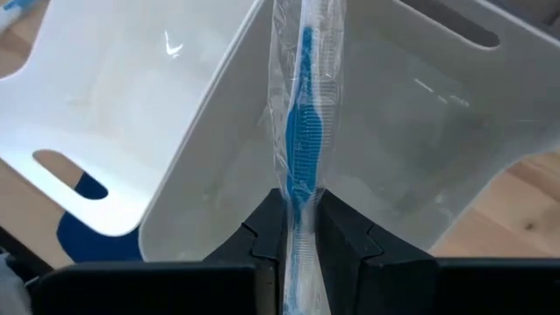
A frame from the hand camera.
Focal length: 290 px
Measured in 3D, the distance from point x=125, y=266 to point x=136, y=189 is 0.200 m.
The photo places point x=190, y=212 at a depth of 0.196 m.
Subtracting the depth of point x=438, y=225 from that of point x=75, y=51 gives 0.036 m.
